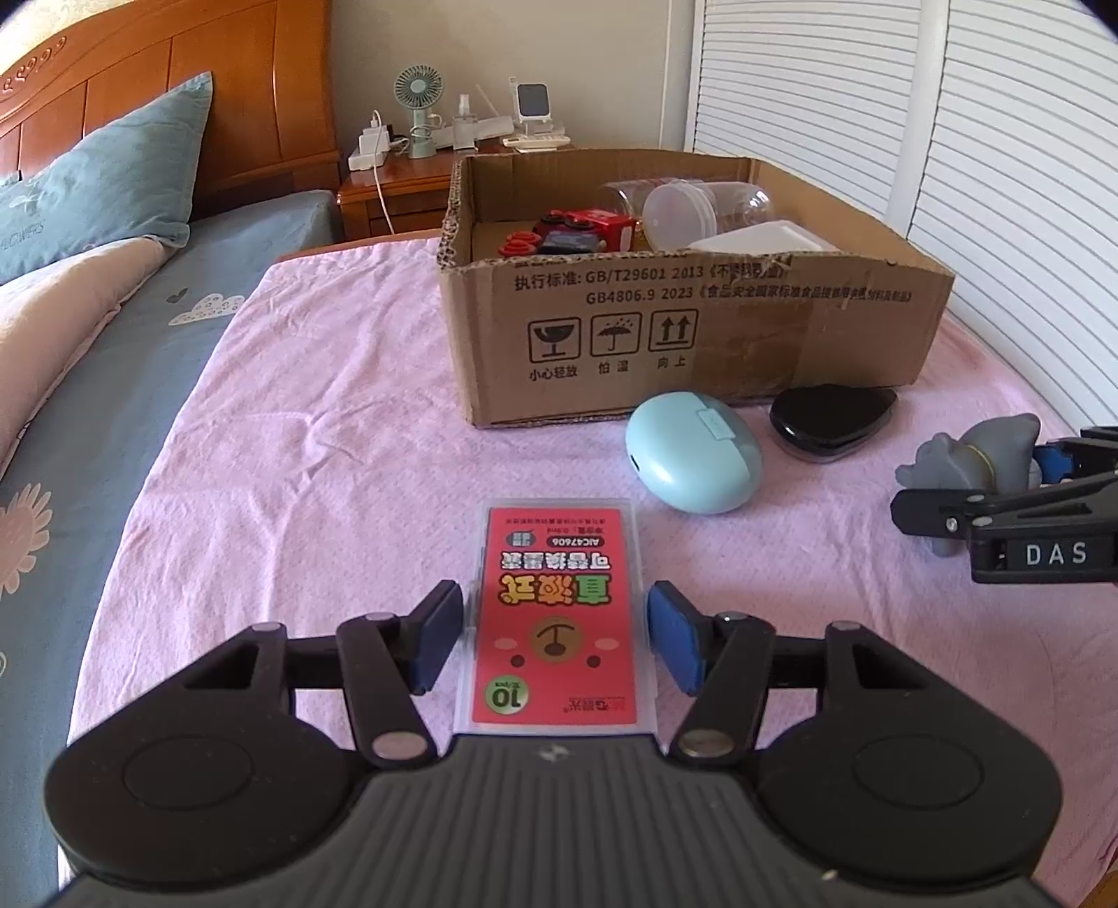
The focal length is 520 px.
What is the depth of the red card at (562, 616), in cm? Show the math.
Actual size: about 4.5 cm
Edge pixels: (477, 616), (632, 616)
Size in the image = 632 - 477 = 155 px
Distance = focal length * actual size / size in the image = 520 * 4.5 / 155 = 15.1 cm
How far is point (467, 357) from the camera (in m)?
0.195
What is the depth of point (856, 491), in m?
0.199
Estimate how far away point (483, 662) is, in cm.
13.5
